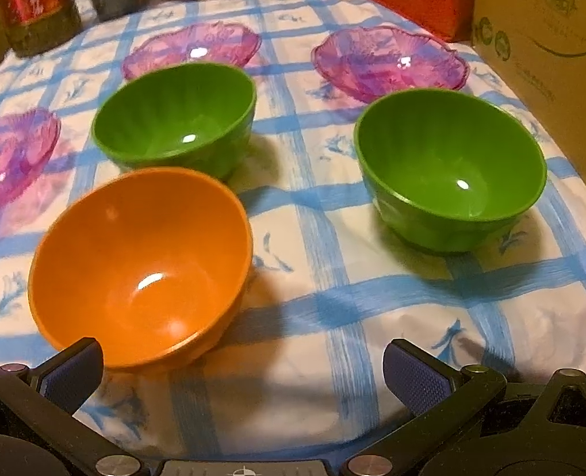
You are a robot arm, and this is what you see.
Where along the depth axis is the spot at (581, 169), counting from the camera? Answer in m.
0.375 m
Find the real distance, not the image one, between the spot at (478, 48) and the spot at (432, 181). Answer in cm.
33.0 cm
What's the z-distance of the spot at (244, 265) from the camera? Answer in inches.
9.6 in
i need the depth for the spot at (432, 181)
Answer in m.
0.364 m
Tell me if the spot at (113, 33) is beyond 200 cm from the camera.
no
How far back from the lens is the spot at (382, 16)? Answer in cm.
63.0 cm
